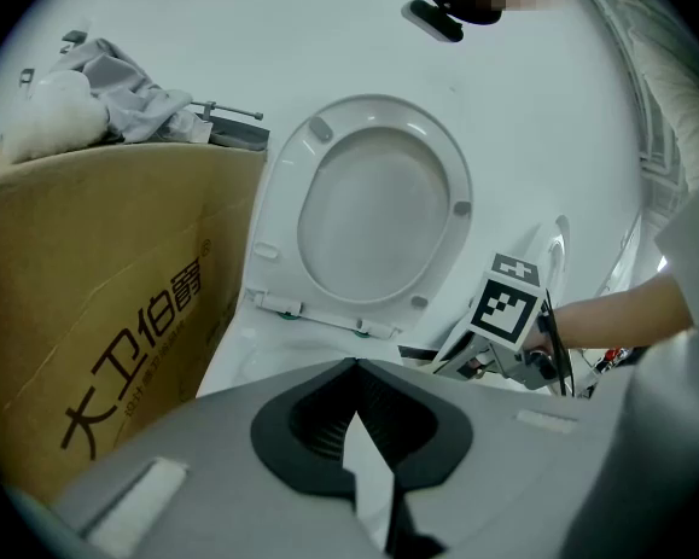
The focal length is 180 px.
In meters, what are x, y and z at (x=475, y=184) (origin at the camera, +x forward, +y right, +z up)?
(0.463, 0.392, 0.297)

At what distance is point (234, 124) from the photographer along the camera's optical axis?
324 millimetres

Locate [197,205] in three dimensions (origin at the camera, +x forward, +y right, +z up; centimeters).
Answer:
(22.0, -23.3, 11.1)

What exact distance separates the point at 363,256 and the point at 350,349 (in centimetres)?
19.3

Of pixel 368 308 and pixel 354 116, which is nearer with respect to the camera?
pixel 354 116

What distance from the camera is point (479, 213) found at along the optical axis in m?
0.517

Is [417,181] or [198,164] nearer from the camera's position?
[198,164]

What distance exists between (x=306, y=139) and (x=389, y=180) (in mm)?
138

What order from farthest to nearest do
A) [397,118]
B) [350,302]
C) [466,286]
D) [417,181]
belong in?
[466,286], [350,302], [417,181], [397,118]

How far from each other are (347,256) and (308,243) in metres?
0.070

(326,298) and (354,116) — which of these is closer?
(354,116)

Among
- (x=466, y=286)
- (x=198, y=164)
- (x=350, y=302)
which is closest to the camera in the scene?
(x=198, y=164)

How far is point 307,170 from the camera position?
0.229m

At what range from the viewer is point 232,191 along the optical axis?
1.012ft

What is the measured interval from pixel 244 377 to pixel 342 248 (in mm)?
287

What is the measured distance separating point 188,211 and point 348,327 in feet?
1.149

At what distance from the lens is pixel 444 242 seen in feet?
0.989

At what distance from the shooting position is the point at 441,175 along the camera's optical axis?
25.4 cm

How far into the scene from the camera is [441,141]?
0.226 m

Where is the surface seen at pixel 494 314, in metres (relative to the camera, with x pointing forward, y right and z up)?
(0.151, 0.143, -0.036)

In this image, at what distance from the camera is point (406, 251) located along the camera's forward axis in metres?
0.320

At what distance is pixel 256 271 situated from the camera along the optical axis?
0.940 ft

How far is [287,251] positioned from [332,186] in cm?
12.2
